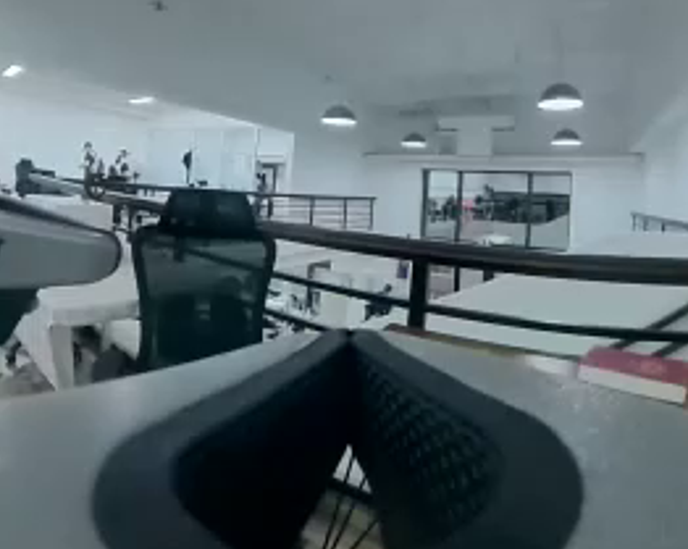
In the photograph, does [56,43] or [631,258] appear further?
[56,43]

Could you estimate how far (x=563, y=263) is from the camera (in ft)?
3.775

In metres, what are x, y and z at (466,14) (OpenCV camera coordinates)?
(1.359, -2.713, 3.519)

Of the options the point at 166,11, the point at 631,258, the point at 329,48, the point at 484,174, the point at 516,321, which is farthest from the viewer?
the point at 484,174

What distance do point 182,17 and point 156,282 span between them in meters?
3.737

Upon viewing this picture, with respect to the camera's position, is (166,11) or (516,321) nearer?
(516,321)

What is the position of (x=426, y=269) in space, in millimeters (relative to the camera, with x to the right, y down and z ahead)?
(289, -12, 1410)

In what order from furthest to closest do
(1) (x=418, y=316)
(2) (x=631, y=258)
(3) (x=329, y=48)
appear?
(3) (x=329, y=48) > (1) (x=418, y=316) > (2) (x=631, y=258)

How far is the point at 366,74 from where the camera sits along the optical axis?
503.8 centimetres

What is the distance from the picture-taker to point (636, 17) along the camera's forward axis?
10.032ft

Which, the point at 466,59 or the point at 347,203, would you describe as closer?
the point at 466,59

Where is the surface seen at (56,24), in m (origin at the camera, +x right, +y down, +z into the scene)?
(-3.313, -2.538, 3.255)

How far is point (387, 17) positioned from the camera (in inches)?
145.73

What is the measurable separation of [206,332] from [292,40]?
14.033ft

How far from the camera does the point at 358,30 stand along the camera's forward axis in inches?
158.00

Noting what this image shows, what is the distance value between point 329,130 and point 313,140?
302 millimetres

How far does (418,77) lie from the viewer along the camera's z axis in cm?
500.3

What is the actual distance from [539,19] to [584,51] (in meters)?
0.956

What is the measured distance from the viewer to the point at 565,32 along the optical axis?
140.63 inches

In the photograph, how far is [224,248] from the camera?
1.440m

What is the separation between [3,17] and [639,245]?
6.470m

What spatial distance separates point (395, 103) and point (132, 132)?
3992mm

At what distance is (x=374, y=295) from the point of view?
1.553m
